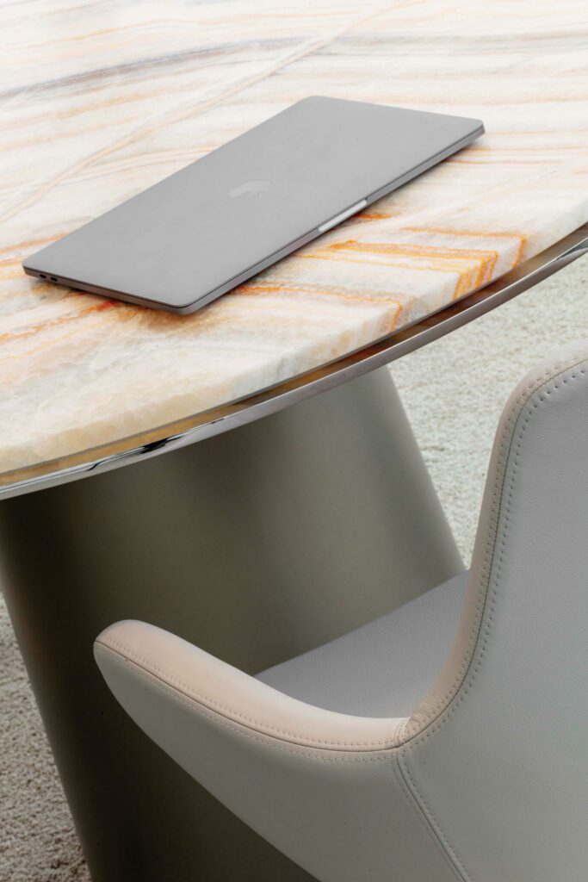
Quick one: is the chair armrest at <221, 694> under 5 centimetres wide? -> No.
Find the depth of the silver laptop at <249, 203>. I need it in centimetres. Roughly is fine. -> Approximately 124 centimetres.
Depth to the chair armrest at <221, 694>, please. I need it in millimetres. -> Approximately 1150 millimetres.
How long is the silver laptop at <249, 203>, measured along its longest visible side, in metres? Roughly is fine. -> Approximately 0.35 metres.
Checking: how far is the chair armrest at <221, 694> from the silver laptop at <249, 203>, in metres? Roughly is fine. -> Approximately 0.36 metres.
